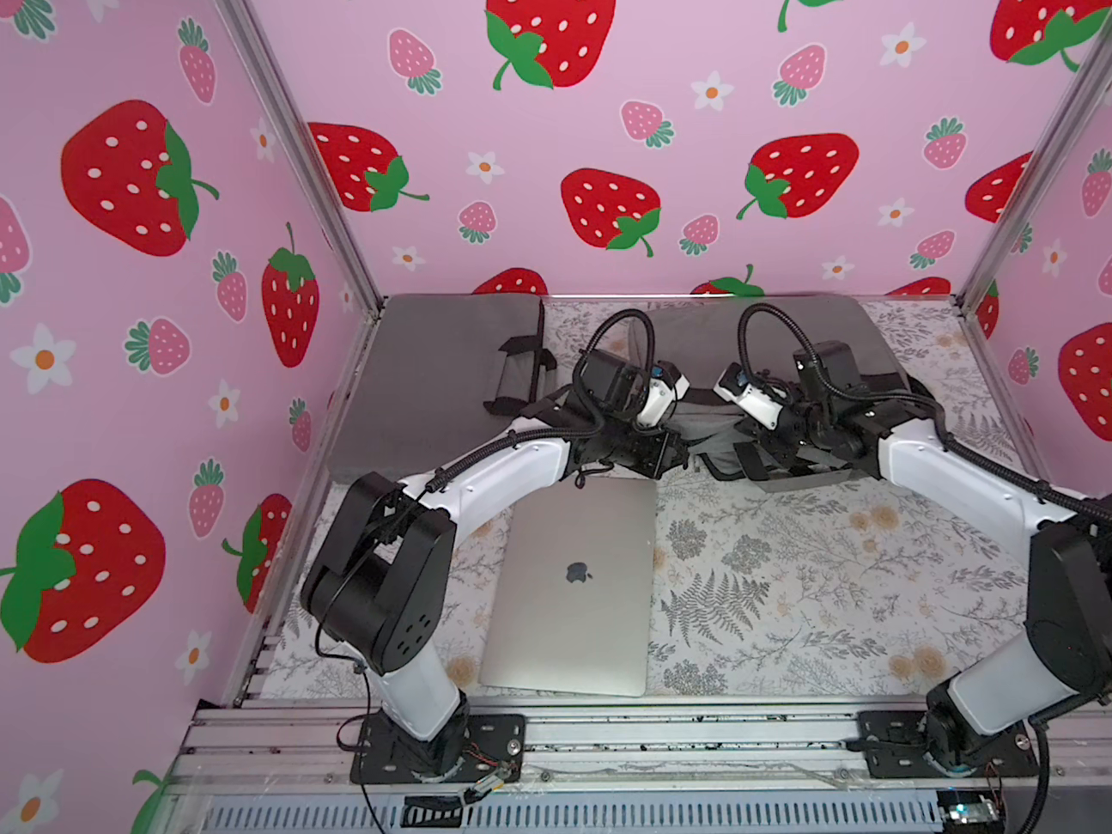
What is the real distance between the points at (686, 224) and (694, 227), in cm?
1.5
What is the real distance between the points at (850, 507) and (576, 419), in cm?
51.1
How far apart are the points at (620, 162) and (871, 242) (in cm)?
49.7
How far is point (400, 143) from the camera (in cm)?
101.5
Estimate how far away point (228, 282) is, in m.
0.847
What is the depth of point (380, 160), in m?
1.037
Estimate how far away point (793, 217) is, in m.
1.131
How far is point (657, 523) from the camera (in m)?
0.949
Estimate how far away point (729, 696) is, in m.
0.799
